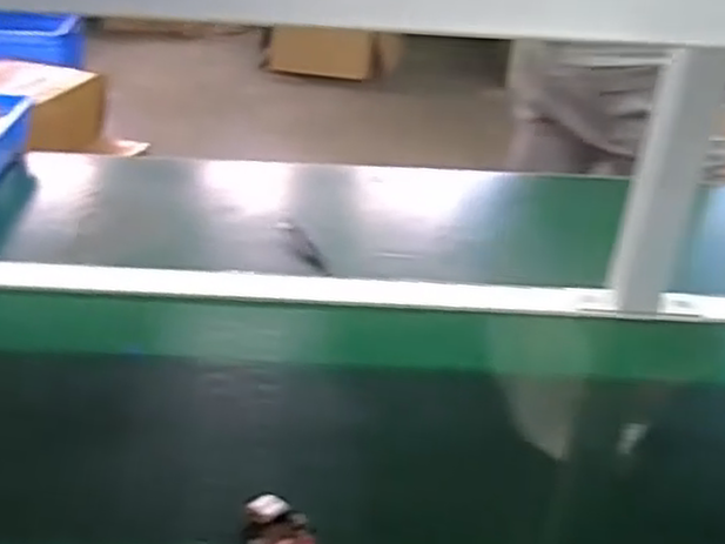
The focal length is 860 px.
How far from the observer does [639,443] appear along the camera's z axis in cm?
138.6

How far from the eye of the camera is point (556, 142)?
140.7cm

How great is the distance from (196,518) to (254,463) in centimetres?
7.1

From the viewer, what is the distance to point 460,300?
2.911 feet

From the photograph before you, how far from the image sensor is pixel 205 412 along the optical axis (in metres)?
0.696

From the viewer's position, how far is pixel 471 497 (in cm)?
68.6

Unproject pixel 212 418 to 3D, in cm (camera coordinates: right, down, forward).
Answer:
(-12.3, 11.7, 69.0)

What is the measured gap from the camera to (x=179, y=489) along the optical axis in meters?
0.606

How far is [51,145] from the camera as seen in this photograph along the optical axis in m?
2.217

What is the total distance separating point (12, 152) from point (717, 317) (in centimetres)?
75.4

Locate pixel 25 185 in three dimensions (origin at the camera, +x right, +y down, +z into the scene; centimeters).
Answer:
(-41.1, -10.6, 100.3)

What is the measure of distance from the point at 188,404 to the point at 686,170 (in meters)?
0.472

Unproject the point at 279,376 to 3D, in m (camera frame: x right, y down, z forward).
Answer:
(-0.075, 0.090, 0.752)

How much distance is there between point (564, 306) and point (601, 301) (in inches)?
1.33

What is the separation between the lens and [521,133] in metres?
1.459

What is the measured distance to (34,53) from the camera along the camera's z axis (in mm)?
2439
